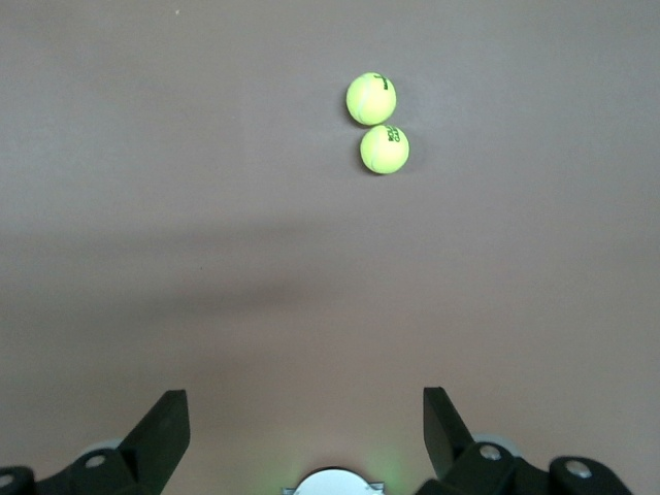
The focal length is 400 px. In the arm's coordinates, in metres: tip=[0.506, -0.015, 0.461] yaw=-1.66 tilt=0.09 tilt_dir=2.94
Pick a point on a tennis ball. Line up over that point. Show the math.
Tennis ball: pixel (369, 95)
Going straight down, the gripper lands at: (325, 225)
Gap right in the picture: about 0.060 m
Gap up in the picture: about 0.180 m
Picture right, in the arm's axes = (cos(yaw), sin(yaw)) = (cos(-1.66), sin(-1.66)) = (-0.089, -0.996)
Picture up, in the arm's axes = (-sin(yaw), cos(yaw)) = (0.996, -0.089)
Move = gap right * picture right + gap up * picture up = 0.060 * (-0.089, -0.996) + 0.180 * (0.996, -0.089) = (0.174, -0.076) m
New position = tip + move = (0.506, -0.015) + (0.174, -0.076) = (0.680, -0.091) m
Length of the move = sqrt(0.174^2 + (-0.076)^2) = 0.190 m
Lined up before moving (within 0.02 m)? 0.190 >= 0.02, so no
